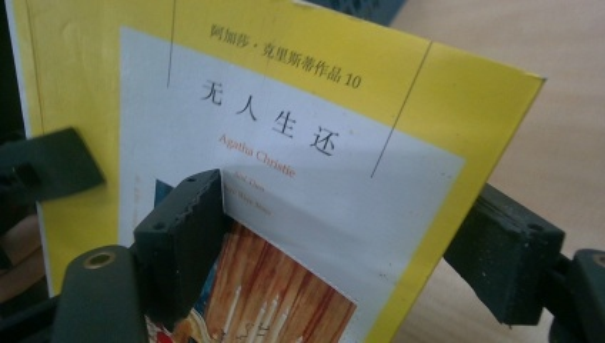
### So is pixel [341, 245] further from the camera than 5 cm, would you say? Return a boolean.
true

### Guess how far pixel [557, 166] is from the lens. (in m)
0.157 m

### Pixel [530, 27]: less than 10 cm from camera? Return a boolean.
false

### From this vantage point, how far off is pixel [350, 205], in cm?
8.2 cm

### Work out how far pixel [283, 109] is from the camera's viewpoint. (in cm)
8.4 cm

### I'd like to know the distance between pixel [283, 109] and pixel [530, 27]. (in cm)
23.7 cm

